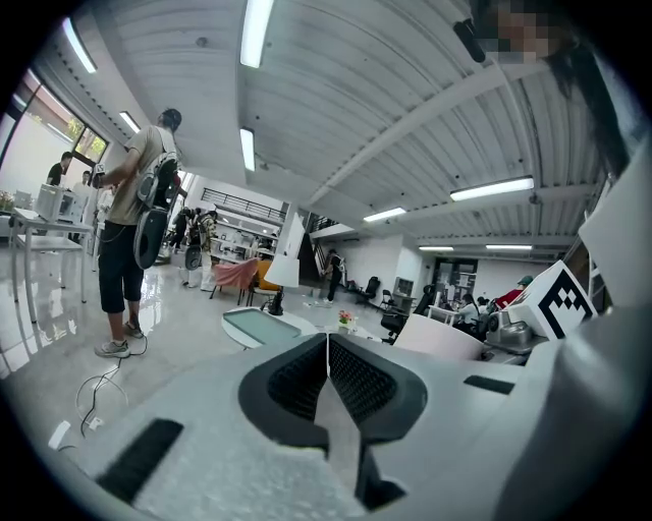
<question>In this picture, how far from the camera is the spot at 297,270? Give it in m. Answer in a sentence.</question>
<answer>The z-distance from the camera to the spot at 297,270 is 0.912 m.</answer>
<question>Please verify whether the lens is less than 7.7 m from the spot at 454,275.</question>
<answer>yes</answer>
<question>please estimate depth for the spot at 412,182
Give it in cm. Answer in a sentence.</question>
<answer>Relative to the camera, the spot at 412,182 sits at a depth of 243.9 cm.</answer>
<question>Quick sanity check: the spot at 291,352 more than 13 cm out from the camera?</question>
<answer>no</answer>
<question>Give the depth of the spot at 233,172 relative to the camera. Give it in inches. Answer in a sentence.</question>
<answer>The range from the camera to the spot at 233,172 is 129.5 in.</answer>
